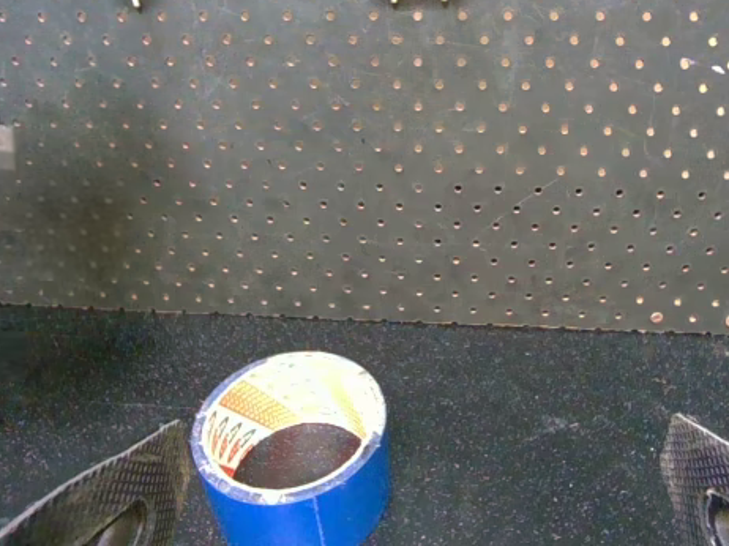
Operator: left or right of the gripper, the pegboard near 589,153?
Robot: right
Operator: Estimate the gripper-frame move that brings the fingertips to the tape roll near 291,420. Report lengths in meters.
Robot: 0.081 meters to the left / 0.146 meters down / 0.147 meters forward
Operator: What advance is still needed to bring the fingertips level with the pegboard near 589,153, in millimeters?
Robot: 237 millimeters
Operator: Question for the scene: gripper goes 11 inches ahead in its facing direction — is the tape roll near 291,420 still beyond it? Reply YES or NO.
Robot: NO
